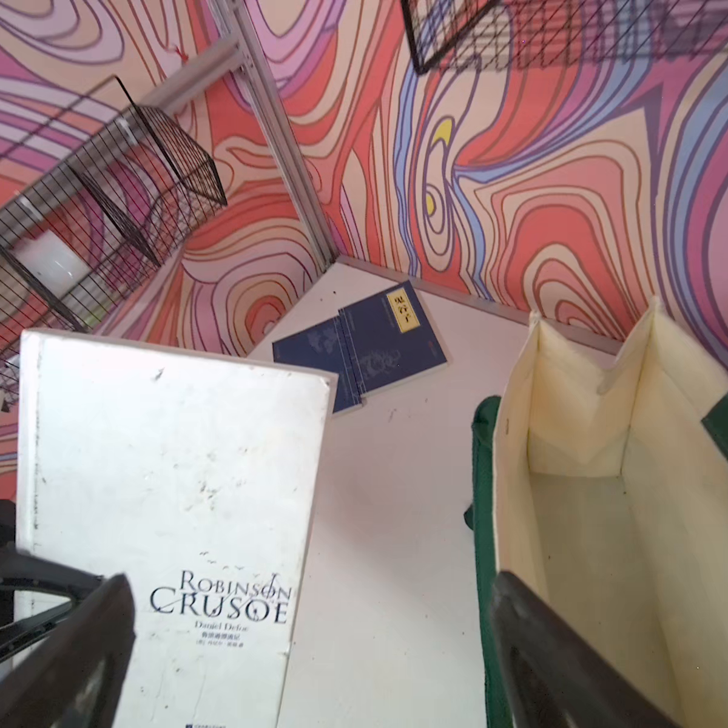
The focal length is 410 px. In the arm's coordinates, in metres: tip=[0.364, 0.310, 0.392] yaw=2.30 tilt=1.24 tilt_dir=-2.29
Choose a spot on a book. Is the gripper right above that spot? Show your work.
Book: at (168, 505)
Where the gripper would land: (463, 727)
Offset right in the picture ≈ -0.112 m
Offset up in the picture ≈ 0.070 m
Picture right, in the arm's axes = (cos(yaw), sin(yaw)) = (cos(2.30), sin(2.30)) = (-0.666, 0.746)
Picture up, in the arm's axes = (-sin(yaw), cos(yaw)) = (-0.746, -0.666)
Move = offset right × picture right + offset up × picture up = -0.112 × (-0.666, 0.746) + 0.070 × (-0.746, -0.666) = (0.022, -0.130) m
Goal = tip + move = (0.364, 0.310) + (0.022, -0.130) = (0.386, 0.180) m
Length of the move = √(0.022² + (-0.130)²) = 0.132 m
Lined up (within 0.02 m)? 0.132 ≥ 0.02, so no
